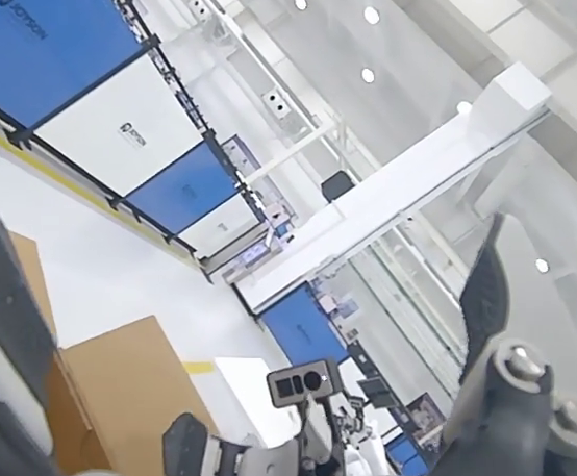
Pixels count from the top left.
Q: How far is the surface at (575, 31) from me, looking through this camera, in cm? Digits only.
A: 483
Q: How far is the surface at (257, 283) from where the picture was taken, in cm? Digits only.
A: 632
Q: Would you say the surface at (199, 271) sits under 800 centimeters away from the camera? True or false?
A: True.
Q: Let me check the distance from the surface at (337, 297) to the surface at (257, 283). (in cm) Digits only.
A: 157
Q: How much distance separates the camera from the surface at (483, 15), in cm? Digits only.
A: 503
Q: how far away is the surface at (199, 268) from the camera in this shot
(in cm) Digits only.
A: 585
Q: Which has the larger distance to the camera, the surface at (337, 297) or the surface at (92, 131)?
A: surface at (337, 297)
